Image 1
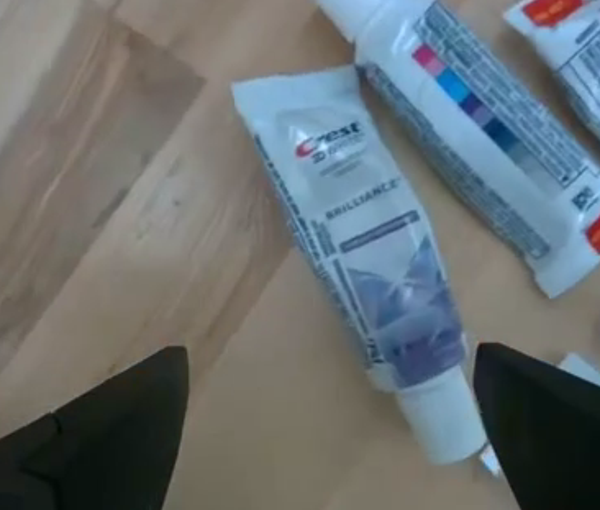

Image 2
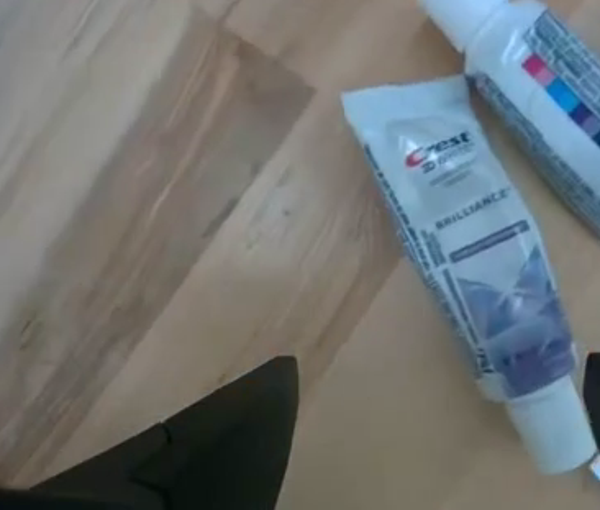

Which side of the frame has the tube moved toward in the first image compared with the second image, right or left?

left

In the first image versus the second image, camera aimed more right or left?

right

